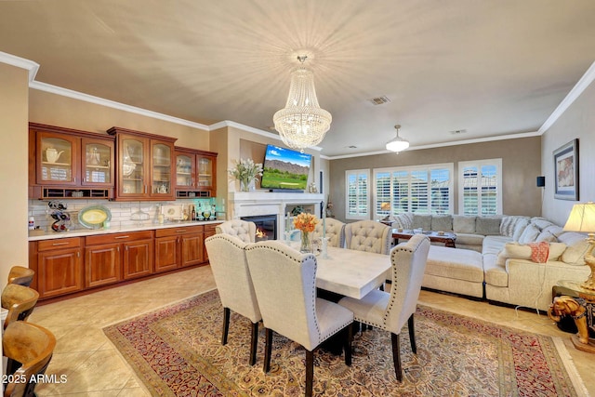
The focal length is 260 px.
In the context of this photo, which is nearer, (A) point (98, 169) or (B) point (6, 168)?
(B) point (6, 168)

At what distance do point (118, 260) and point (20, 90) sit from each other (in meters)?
2.28

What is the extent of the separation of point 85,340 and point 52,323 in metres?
0.66

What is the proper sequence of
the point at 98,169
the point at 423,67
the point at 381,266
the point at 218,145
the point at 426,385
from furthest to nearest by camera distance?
the point at 218,145 > the point at 98,169 > the point at 423,67 > the point at 381,266 > the point at 426,385

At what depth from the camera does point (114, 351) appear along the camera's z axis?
2.28 metres

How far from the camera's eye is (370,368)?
2.06 metres

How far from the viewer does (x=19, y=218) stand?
110 inches

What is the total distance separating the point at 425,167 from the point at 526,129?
7.28 feet

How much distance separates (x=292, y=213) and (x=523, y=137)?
5515 mm

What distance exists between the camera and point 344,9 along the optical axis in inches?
79.0

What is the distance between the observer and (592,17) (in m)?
2.09

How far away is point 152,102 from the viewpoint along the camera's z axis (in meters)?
3.99

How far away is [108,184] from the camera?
3840mm

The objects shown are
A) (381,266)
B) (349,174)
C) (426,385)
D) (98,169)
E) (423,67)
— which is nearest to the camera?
(426,385)

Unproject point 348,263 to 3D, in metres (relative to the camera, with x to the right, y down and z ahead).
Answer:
(0.47, 0.60, 2.44)

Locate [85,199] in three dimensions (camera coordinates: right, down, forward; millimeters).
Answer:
(-3065, 13, 3807)

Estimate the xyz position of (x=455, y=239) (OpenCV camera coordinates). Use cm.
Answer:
(309, 80, 515)

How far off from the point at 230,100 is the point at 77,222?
2.80 meters

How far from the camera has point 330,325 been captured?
1.89m

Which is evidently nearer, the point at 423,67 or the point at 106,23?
the point at 106,23

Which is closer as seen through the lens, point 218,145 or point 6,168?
point 6,168

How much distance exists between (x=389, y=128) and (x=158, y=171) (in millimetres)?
4440

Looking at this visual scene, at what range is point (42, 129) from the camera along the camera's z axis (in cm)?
325
